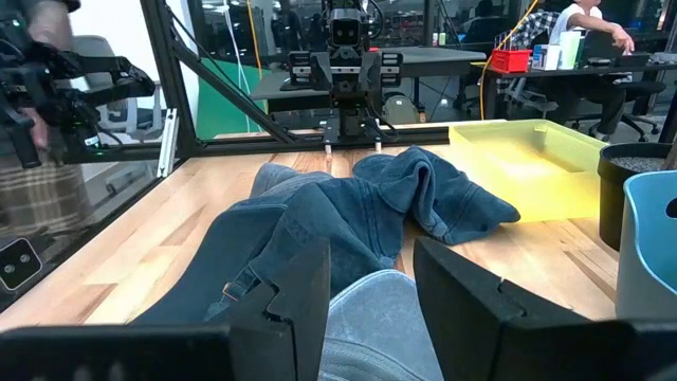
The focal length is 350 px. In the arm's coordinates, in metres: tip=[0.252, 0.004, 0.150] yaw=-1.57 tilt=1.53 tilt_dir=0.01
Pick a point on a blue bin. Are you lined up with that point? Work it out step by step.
Blue bin: pixel (654, 289)
Where the gripper would land if lowered vertically: below the image
Error right in the image ≈ 0.178 m
Error up in the image ≈ 0.082 m
Image right, in the arm's axes = (cos(yaw), sin(yaw)) = (cos(-1.57), sin(-1.57)) = (0.001, -1.000)
Image up, in the arm's axes = (-sin(yaw), cos(yaw)) = (1.000, 0.001)
Move = error right · image right + error up · image up = 0.178 · (0.001, -1.000) + 0.082 · (1.000, 0.001) = (0.082, -0.178) m
Target = tip + move = (0.252, 0.004) + (0.082, -0.178) = (0.334, -0.174) m
Distance to move = √(0.082² + (-0.178)²) = 0.196 m
Lined up (within 0.02 m)? 0.196 ≥ 0.02, so no
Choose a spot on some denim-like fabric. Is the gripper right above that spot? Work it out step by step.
Denim-like fabric: pixel (302, 207)
Where the gripper would land if lowered vertically: below the image
Error right in the image ≈ -0.053 m
Error up in the image ≈ 0.169 m
Image right, in the arm's axes = (cos(yaw), sin(yaw)) = (cos(-1.57), sin(-1.57)) = (0.001, -1.000)
Image up, in the arm's axes = (-sin(yaw), cos(yaw)) = (1.000, 0.001)
Move = error right · image right + error up · image up = -0.053 · (0.001, -1.000) + 0.169 · (1.000, 0.001) = (0.169, 0.053) m
Target = tip + move = (0.252, 0.004) + (0.169, 0.053) = (0.421, 0.057) m
Distance to move = √(0.169² + 0.053²) = 0.177 m
Lined up (within 0.02 m)? 0.177 ≥ 0.02, so no
